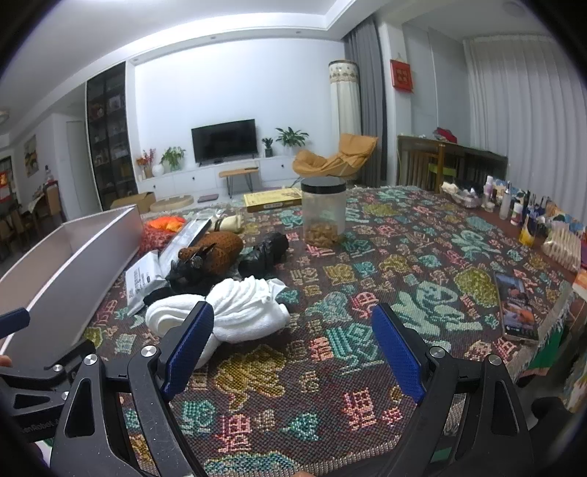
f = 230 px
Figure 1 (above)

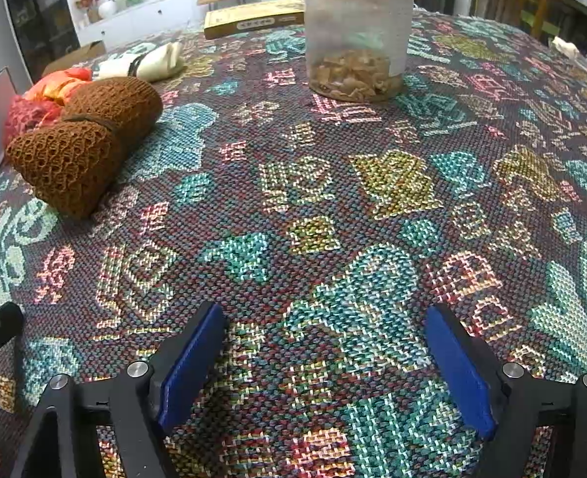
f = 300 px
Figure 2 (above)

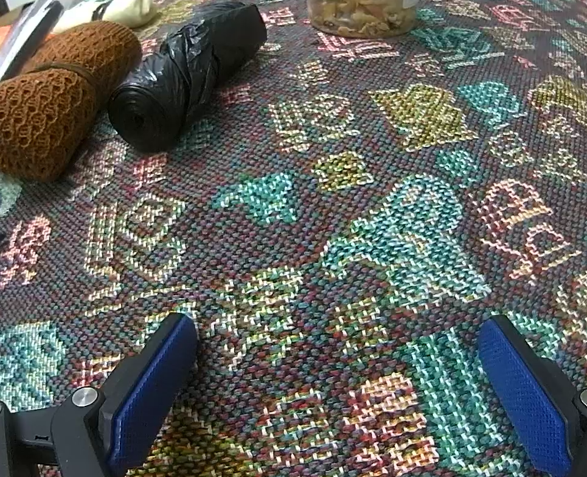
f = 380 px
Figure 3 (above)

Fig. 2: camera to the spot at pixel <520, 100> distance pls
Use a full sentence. The camera's distance to the spot at pixel <520, 100> comes out to 21.5 cm.
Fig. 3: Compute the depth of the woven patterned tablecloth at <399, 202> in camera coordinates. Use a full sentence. The camera is separated from the woven patterned tablecloth at <399, 202> by 14.1 cm.
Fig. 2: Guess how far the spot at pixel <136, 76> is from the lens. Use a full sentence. The camera's distance to the spot at pixel <136, 76> comes out to 26.5 cm.
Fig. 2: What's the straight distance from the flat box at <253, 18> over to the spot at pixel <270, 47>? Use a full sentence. The real-world distance between the flat box at <253, 18> and the spot at pixel <270, 47> is approximately 10.6 cm.
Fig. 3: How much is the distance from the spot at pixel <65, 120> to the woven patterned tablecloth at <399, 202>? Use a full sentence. Going straight from the spot at pixel <65, 120> to the woven patterned tablecloth at <399, 202> covers 16.6 cm.
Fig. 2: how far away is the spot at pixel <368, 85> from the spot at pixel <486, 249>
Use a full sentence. The distance of the spot at pixel <486, 249> from the spot at pixel <368, 85> is about 14.6 cm.
